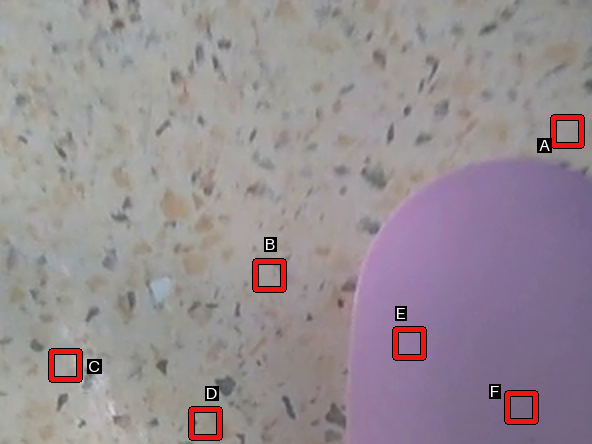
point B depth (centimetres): 12.3
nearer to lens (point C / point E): point E
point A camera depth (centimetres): 11.9
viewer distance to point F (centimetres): 8.4
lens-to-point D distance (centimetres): 11.9
